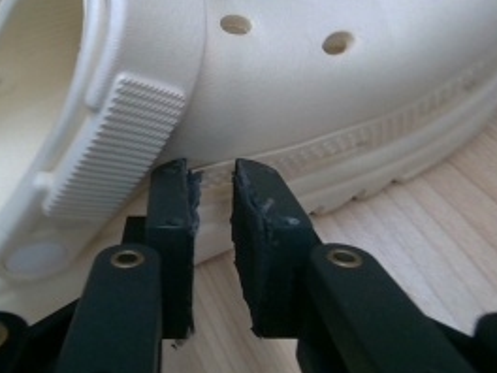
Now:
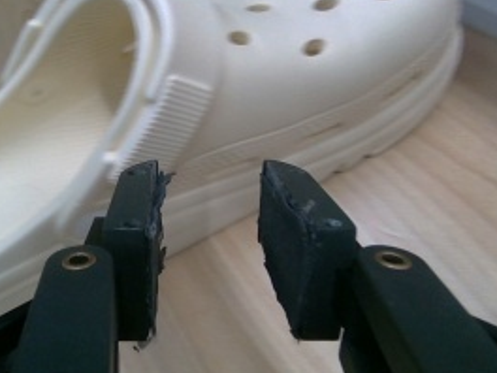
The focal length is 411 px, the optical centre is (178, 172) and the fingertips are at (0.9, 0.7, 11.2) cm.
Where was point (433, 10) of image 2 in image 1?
out of view
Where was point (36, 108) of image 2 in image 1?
out of view
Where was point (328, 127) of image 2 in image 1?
[348, 146]
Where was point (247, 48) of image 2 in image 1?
[245, 39]
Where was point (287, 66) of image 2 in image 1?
[296, 66]
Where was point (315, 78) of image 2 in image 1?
[333, 83]
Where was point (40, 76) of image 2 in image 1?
out of view
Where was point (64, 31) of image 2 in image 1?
[21, 8]
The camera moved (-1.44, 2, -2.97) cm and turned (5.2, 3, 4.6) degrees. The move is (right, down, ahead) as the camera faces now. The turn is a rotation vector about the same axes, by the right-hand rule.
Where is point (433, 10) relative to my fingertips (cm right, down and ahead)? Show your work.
Match in image 1: out of view, so can't triangulate
Estimated depth ≈ 14.2 cm
Right of the camera = (x − centre x) × depth ÷ focal length = (433 − 178) × 14.2 ÷ 411 = 8.8 cm
Down from the camera = (y − centre y) × depth ÷ focal length = (10 − 172) × 14.2 ÷ 411 = -5.6 cm
Offset = (right, down, depth) − fingertips = (8.8, -5.6, 14.2) − (0.9, 0.7, 11.2) = (7.9, -6.3, 3.0) cm
Would closing now pinch that exact spot? no
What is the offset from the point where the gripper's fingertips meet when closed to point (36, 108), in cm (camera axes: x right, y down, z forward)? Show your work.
Match in image 1: out of view, so can't triangulate
Estimated depth ≈ 17.6 cm
Right of the camera = (x − centre x) × depth ÷ focal length = (36 − 178) × 17.6 ÷ 411 = -6.1 cm
Down from the camera = (y − centre y) × depth ÷ focal length = (108 − 172) × 17.6 ÷ 411 = -2.7 cm
Offset = (right, down, depth) − fingertips = (-6.1, -2.7, 17.6) − (0.9, 0.7, 11.2) = (-7.0, -3.4, 6.4) cm
Would closing now pinch that exact spot? no
